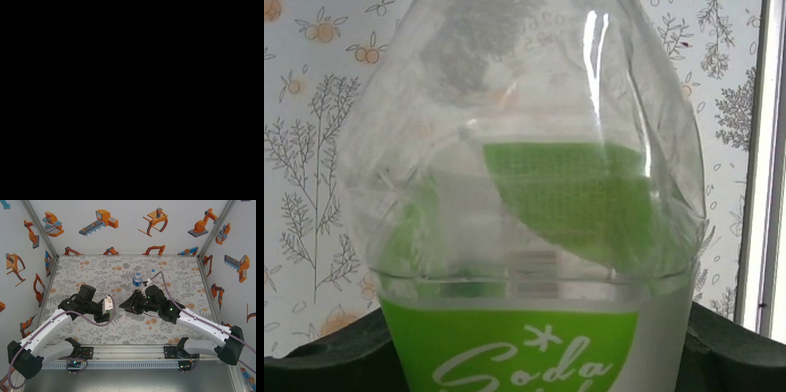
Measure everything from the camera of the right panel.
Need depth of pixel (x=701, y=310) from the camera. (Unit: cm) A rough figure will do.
9cm.
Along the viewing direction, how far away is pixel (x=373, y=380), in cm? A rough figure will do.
About 7cm from the camera.
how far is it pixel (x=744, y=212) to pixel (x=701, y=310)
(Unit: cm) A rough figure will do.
Best guess: 22cm.
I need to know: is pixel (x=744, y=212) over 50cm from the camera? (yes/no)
no
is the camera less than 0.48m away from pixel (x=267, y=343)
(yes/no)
yes
